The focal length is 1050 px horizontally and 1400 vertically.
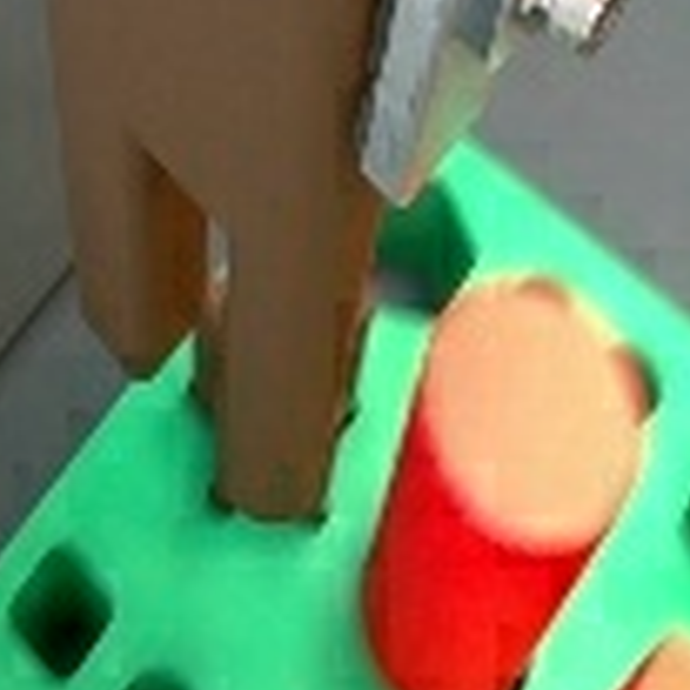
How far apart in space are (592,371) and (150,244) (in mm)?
110

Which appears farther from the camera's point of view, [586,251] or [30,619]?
[586,251]

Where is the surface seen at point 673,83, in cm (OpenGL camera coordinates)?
(14.7, 9.0, -50.0)

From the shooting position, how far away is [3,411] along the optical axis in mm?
397

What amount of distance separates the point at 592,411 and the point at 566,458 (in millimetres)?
12

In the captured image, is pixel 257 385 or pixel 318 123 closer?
pixel 318 123

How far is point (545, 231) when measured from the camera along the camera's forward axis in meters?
0.397

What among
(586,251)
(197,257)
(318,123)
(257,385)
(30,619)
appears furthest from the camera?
(586,251)

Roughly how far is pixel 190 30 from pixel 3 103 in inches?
10.34

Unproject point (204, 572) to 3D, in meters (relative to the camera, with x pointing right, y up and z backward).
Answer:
(-0.044, -0.052, -0.332)

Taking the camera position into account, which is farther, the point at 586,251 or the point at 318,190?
the point at 586,251

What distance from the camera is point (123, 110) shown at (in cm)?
17.6

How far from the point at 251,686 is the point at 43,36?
204 mm

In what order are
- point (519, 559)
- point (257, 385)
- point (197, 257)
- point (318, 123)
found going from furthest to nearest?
point (519, 559) > point (197, 257) > point (257, 385) > point (318, 123)

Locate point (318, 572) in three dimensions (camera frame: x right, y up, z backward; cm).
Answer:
(-1.0, -5.2, -33.7)

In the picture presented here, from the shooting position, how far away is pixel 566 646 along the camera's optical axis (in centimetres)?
34.0

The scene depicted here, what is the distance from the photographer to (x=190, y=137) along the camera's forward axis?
16.7cm

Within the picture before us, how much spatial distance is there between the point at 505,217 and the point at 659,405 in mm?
70

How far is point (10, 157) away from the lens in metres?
0.393

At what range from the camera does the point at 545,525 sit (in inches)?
9.50

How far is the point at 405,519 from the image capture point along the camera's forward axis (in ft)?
0.900

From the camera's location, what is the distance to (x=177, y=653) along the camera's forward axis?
0.322m

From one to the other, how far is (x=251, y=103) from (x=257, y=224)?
0.019 meters
